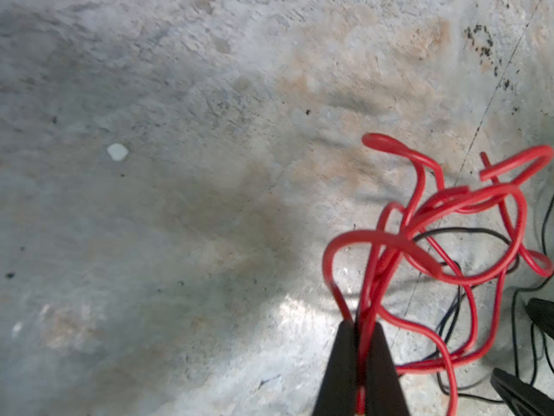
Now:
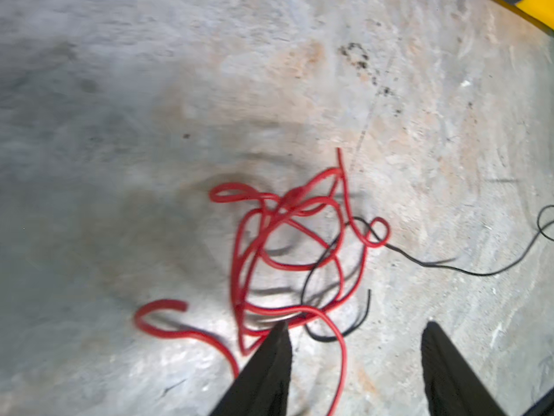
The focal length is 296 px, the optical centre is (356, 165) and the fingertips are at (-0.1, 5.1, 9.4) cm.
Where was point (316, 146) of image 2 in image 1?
[430, 138]
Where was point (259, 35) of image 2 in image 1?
[389, 6]
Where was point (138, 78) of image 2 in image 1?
[268, 42]
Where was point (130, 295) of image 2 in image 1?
[239, 277]
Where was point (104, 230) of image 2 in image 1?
[222, 204]
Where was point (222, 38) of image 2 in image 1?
[352, 6]
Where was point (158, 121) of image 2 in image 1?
[283, 92]
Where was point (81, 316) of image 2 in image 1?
[193, 293]
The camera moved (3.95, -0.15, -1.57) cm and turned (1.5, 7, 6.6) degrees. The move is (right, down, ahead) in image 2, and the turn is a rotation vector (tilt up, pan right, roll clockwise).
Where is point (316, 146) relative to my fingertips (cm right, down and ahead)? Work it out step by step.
Same point in image 1: (430, 138)
Lens distortion: small
With the camera's turn undone = (430, 138) rotated by (-1.5, -7, -6.6) degrees = (389, 140)
Disparity in x = 389 - 316 = 73 px
Pixels from centre = 389 - 356 = 33 px
Depth = (focal length * move right - pixels from centre * move ahead) / disparity = (296 * 3.95 - 33 * (-1.57)) / 73 = (1169.2 - (-51.81)) / 73 = 1221.01 / 73 = 16.7 cm
Right of the camera = (x - centre x) * depth / focal length = (316 - 356) * 16.7 / 296 = -2.3 cm
Down from the camera = (y - centre y) * depth / focal length = (146 - 165) * 16.7 / 296 = -1.1 cm
From the fingertips = (right, down, depth) - fingertips = (-2.3, -1.1, 16.7) - (-0.1, 5.1, 9.4) = (-2.2, -6.2, 7.3) cm
Between the fingers? no
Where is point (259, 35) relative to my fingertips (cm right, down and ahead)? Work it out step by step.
Same point in image 1: (389, 6)
Lens distortion: small
With the camera's turn undone = (389, 6) rotated by (-1.5, -7, -6.6) degrees = (335, 16)
Disparity in x = 335 - 259 = 76 px
Pixels from centre = 335 - 356 = -21 px
Depth = (focal length * move right - pixels from centre * move ahead) / disparity = (296 * 3.95 - (-21) * (-1.57)) / 76 = (1169.2 - 32.97) / 76 = 1136.23 / 76 = 15.0 cm
Right of the camera: about -4.9 cm
Down from the camera: about -6.2 cm
From the fingertips = (right, down, depth) - fingertips = (-4.9, -6.2, 15.0) - (-0.1, 5.1, 9.4) = (-4.8, -11.3, 5.6) cm
Between the fingers? no
